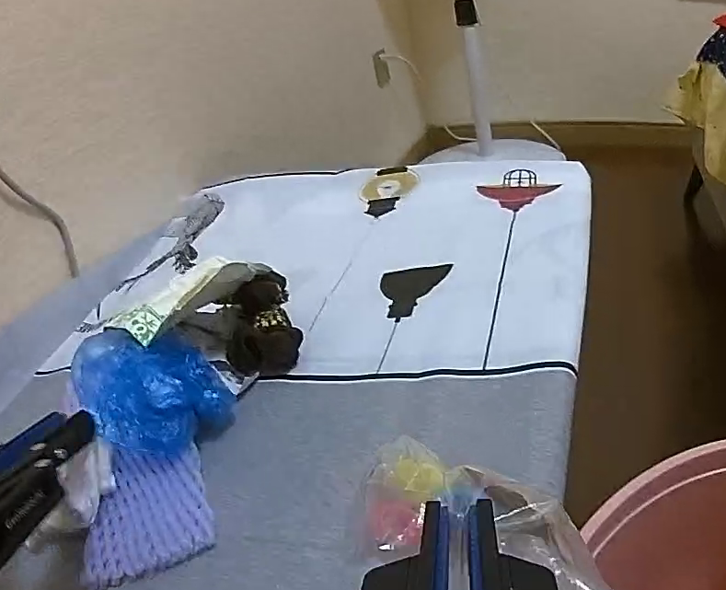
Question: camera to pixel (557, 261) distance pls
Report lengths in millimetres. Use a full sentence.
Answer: Pixel (557, 261) is at a depth of 389 mm.

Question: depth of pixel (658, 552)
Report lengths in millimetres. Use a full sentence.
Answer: The range from the camera to pixel (658, 552) is 240 mm.

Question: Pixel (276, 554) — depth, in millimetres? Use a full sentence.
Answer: Relative to the camera, pixel (276, 554) sits at a depth of 251 mm.

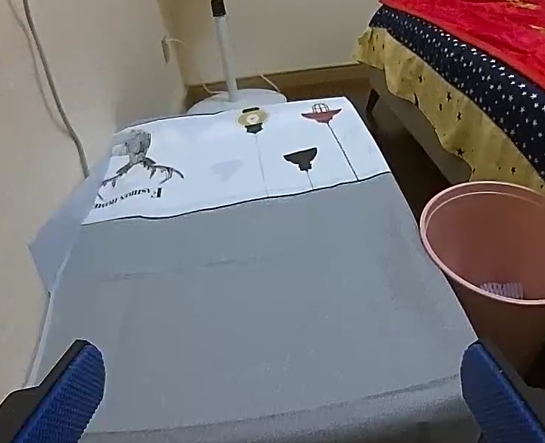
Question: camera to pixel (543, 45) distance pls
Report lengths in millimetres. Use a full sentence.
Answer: Pixel (543, 45) is at a depth of 721 mm.

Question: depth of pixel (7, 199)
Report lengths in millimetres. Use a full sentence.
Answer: The range from the camera to pixel (7, 199) is 457 mm.

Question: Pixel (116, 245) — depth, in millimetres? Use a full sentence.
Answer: Relative to the camera, pixel (116, 245) sits at a depth of 602 mm.

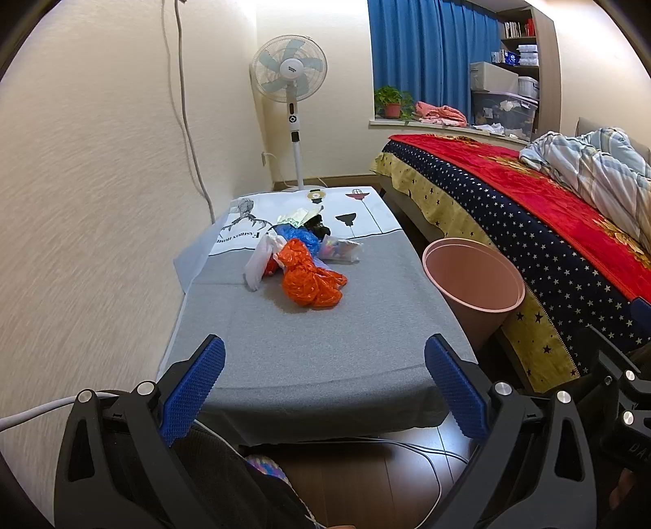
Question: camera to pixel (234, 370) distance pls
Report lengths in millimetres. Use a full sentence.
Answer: Pixel (234, 370) is at a depth of 311 mm.

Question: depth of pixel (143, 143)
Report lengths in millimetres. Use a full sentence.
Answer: The range from the camera to pixel (143, 143) is 290 mm.

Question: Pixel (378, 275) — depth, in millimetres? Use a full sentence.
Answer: Relative to the camera, pixel (378, 275) sits at a depth of 460 mm.

